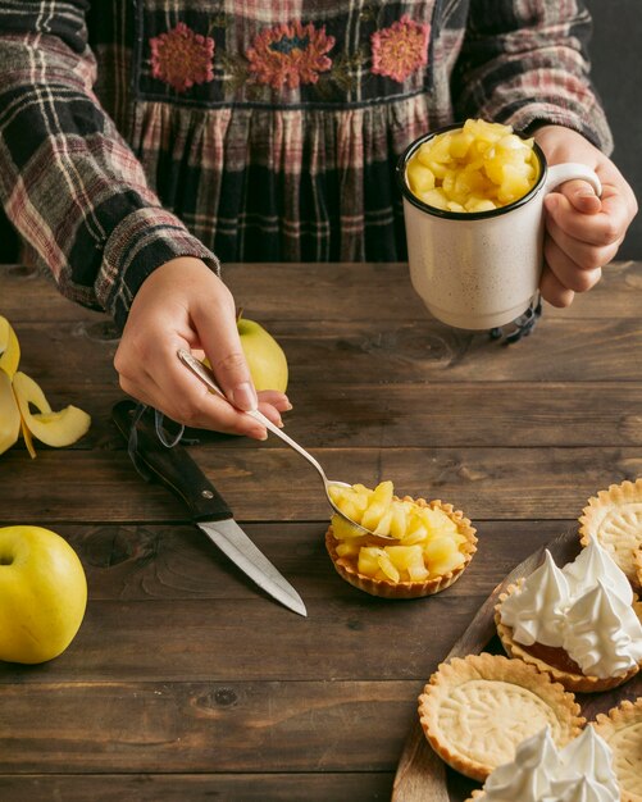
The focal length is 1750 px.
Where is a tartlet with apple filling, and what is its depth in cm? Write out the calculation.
Location: (409, 546)
Endpoints: (328, 528), (472, 557)
Apparent size = sqrt((472 - 328)^2 + (557 - 528)^2) = 147 px
Actual size ≈ 8.4 cm
Distance = focal length * actual size / apparent size = 1750 * 8.4 / 147 = 100.0 cm
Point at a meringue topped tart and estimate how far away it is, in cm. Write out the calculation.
Location: (555, 771)
Endpoints: (473, 794), (611, 765)
Apparent size = sqrt((611 - 473)^2 + (794 - 765)^2) = 141 px
Actual size ≈ 6.9 cm
Distance = focal length * actual size / apparent size = 1750 * 6.9 / 141 = 85.6 cm
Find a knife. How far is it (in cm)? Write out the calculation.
Location: (199, 500)
Endpoints: (114, 405), (301, 613)
Apparent size = sqrt((301 - 114)^2 + (613 - 405)^2) = 280 px
Actual size ≈ 16.8 cm
Distance = focal length * actual size / apparent size = 1750 * 16.8 / 280 = 105.0 cm
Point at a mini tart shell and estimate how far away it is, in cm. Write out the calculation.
Location: (504, 679)
Endpoints: (419, 716), (574, 700)
Apparent size = sqrt((574 - 419)^2 + (716 - 700)^2) = 156 px
Actual size ≈ 8.3 cm
Distance = focal length * actual size / apparent size = 1750 * 8.3 / 156 = 93.1 cm
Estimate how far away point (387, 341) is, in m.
1.185
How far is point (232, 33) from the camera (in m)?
1.222
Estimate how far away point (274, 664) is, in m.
0.960
